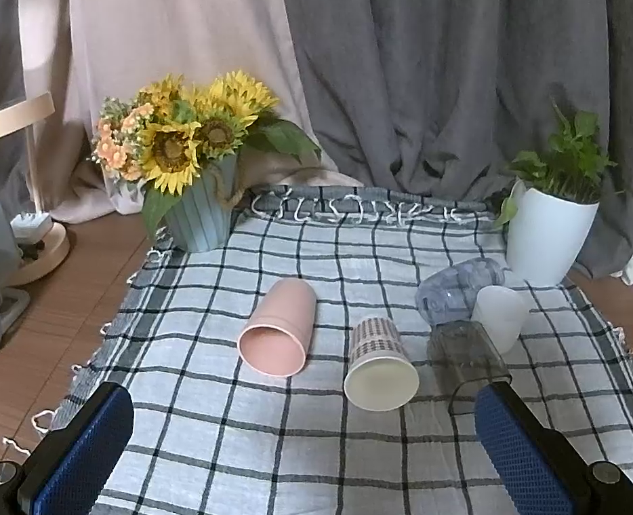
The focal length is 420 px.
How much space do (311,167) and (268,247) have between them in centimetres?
19.4

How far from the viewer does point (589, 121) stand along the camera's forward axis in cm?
52.6

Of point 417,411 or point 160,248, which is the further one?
point 160,248

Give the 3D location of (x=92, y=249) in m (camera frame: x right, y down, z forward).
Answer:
(-0.403, -0.016, 0.673)

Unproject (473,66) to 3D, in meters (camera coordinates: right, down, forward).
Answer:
(0.241, -0.292, 0.556)

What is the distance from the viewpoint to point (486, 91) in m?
0.59

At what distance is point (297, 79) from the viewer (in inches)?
27.64

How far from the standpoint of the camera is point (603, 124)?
541 mm

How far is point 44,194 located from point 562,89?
990 mm

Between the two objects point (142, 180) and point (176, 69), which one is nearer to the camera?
point (142, 180)

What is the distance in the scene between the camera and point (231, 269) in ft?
2.04

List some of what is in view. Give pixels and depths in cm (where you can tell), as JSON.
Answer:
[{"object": "patterned paper cup", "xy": [380, 366], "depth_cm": 39.3}, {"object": "sunflower vase", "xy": [200, 207], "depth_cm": 60.8}, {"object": "clear plastic cup", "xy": [451, 285]}, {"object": "pink cup", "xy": [278, 327], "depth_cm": 41.3}, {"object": "white cup", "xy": [499, 317], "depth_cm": 44.7}, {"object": "dark clear square cup", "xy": [465, 357]}]

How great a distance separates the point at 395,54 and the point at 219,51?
0.29 m

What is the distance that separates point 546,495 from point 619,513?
0.02m

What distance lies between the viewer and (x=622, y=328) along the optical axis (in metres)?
0.51

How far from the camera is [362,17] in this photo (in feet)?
1.80

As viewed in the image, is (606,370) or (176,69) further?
(176,69)

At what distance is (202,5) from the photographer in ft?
1.87
